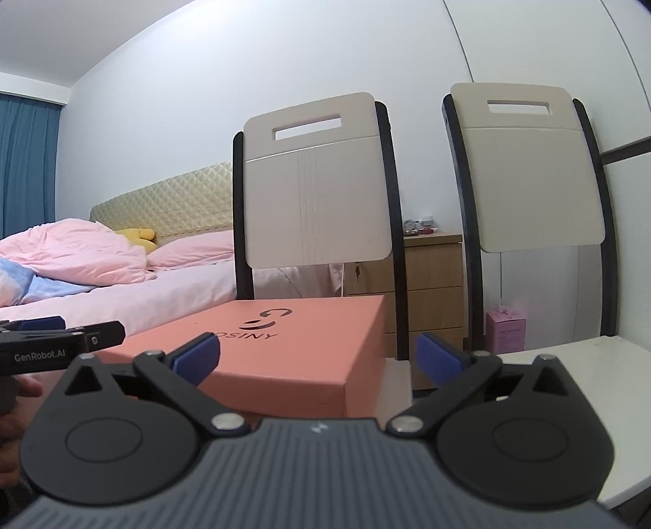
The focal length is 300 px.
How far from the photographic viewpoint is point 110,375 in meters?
0.067

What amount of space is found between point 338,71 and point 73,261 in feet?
4.783

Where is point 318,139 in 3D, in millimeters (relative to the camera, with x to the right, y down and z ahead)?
(4, -246, 568)

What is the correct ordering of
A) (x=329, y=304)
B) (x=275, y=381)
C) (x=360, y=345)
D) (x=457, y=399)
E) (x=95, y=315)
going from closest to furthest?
(x=457, y=399) < (x=275, y=381) < (x=360, y=345) < (x=95, y=315) < (x=329, y=304)

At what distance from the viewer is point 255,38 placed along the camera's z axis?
146.5cm

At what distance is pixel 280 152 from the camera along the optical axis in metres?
0.594

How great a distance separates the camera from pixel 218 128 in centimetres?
155.3

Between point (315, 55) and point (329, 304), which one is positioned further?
point (315, 55)

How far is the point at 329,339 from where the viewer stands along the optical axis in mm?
300

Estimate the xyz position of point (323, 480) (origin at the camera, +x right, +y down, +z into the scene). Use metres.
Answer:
(0.001, 0.036, 0.041)

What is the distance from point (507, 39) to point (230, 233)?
68.11 inches

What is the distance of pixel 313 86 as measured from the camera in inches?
54.85

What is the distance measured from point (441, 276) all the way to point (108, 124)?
2.579 metres

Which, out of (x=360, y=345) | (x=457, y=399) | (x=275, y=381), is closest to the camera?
(x=457, y=399)

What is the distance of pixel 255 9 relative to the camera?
145.8 centimetres

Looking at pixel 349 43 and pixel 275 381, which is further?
pixel 349 43

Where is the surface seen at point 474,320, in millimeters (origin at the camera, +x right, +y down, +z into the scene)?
(272, 98, 467)

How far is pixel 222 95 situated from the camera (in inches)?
60.57

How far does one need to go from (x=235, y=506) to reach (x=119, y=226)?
2.142 m

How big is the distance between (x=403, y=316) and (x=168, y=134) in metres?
1.835

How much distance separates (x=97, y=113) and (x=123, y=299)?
2.586 metres

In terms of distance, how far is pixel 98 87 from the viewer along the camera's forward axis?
1.910 meters
